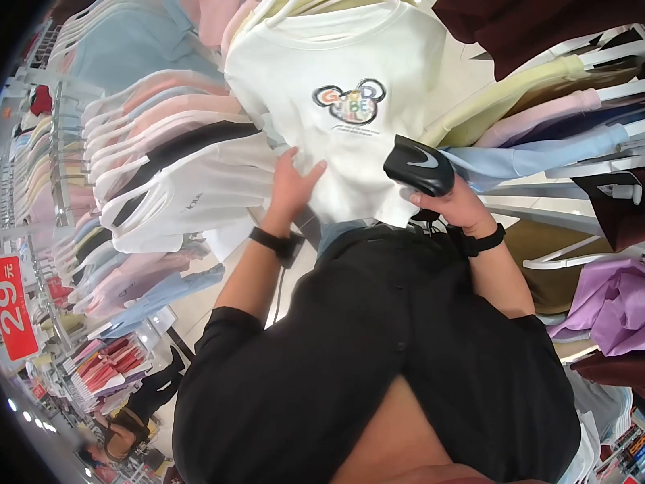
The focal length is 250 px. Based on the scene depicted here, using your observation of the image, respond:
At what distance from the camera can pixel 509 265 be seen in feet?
1.012

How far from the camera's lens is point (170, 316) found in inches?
69.60

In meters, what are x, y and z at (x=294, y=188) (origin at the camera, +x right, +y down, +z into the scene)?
(-0.048, -0.089, 0.409)

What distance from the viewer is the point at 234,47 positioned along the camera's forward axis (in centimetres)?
28.9

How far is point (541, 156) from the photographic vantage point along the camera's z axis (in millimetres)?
146

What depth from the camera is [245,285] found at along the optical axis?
0.388m

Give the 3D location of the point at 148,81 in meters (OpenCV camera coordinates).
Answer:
(-0.396, -0.343, 0.356)

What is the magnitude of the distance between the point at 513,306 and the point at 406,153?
285 millimetres

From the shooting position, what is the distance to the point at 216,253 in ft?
5.216

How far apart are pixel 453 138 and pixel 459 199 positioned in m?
0.092

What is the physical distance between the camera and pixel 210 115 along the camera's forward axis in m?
0.424

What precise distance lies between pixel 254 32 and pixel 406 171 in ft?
1.007

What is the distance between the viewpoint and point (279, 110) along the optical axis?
0.448 meters

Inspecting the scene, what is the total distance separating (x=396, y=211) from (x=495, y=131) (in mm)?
203

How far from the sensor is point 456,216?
1.053 ft

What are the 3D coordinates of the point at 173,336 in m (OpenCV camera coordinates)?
(-1.393, 0.859, 1.875)

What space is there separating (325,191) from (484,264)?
16.39 inches
